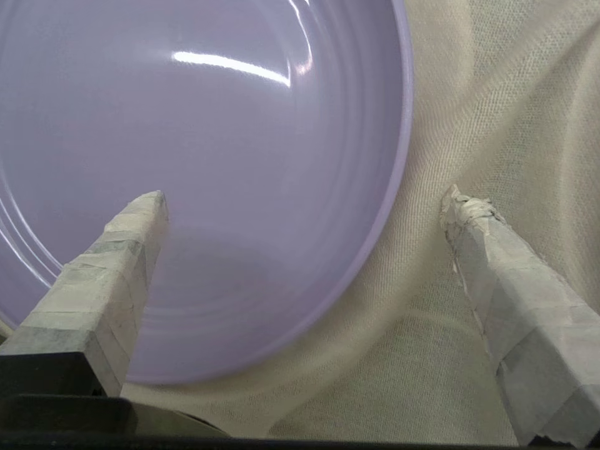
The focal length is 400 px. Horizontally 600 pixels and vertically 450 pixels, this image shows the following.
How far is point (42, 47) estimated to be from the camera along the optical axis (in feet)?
0.56

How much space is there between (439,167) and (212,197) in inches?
3.33

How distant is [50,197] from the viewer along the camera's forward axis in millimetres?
176

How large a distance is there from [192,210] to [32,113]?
0.09 m

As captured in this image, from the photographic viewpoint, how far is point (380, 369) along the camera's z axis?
0.535 feet

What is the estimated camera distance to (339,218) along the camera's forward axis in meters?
0.15

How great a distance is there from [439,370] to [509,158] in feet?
0.27

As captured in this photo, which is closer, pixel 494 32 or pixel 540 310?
pixel 540 310

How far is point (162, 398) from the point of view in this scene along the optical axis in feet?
0.56

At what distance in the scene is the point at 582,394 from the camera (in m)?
0.07

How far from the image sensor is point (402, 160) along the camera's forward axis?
0.428ft

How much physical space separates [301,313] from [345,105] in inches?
3.02

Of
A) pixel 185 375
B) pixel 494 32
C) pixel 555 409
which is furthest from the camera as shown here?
pixel 185 375

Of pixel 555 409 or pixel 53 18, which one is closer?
pixel 555 409

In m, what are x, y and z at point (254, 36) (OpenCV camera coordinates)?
(-0.017, -0.070, 0.149)

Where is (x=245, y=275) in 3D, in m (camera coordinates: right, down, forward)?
(-0.022, 0.020, 0.160)

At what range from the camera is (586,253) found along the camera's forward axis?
12.1cm

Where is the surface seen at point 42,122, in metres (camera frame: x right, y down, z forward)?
(-0.115, -0.046, 0.174)

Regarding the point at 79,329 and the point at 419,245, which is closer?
the point at 79,329

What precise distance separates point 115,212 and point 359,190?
0.10 metres

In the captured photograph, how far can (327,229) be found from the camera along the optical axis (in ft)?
0.49

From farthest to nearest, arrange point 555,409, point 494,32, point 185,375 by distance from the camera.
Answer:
1. point 185,375
2. point 494,32
3. point 555,409

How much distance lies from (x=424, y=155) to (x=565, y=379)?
0.08 metres
